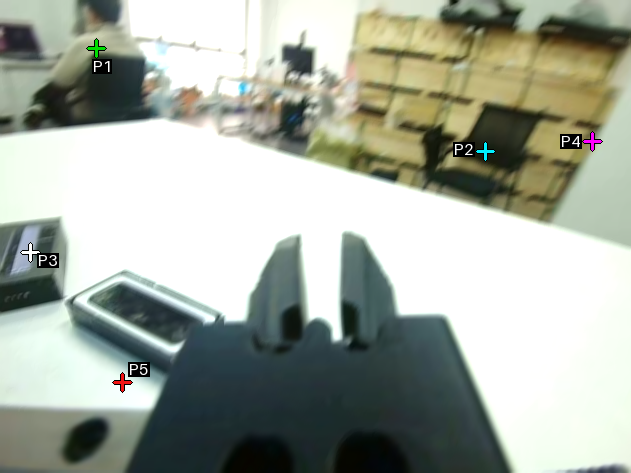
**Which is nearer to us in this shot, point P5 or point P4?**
Point P5 is closest.

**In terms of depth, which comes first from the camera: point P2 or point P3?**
Point P3 is the nearer one.

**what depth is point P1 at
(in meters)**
1.71 metres, roughly.

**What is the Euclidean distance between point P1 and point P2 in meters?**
About 2.49 metres, straight-line.

